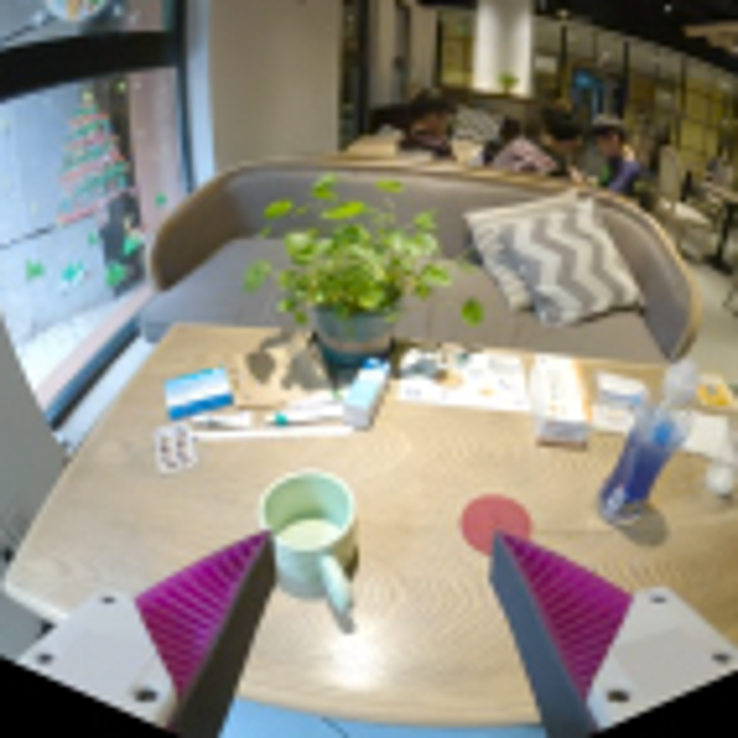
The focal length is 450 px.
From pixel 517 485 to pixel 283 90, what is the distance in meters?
2.603

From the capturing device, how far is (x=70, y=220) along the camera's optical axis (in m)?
1.183

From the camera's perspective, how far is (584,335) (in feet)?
4.203

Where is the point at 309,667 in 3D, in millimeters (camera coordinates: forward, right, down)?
(373, -62, 294)

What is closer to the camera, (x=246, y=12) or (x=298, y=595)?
(x=298, y=595)

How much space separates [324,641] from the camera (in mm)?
398

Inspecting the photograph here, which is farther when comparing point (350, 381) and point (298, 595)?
point (350, 381)

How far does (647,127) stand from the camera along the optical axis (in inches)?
190.43

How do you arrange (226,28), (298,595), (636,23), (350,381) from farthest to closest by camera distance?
1. (636,23)
2. (226,28)
3. (350,381)
4. (298,595)

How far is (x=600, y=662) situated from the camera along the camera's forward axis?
0.227ft

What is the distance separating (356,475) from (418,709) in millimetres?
314

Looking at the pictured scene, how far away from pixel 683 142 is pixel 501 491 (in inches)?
272.82

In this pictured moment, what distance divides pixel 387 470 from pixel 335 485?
12.7 centimetres

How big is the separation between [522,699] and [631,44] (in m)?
7.081

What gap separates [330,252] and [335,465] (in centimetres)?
30.1

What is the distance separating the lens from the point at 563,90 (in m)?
4.968

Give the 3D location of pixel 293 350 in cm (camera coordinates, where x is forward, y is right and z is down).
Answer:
(74.4, -12.5, -3.0)

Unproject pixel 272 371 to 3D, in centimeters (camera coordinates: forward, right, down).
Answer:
(72.0, -15.5, 0.4)

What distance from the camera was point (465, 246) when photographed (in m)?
1.663

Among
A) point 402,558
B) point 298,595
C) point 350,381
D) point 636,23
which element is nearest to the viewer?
point 298,595

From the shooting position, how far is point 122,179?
1.388 m

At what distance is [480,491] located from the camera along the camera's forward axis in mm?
561

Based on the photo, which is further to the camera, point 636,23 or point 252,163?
point 636,23
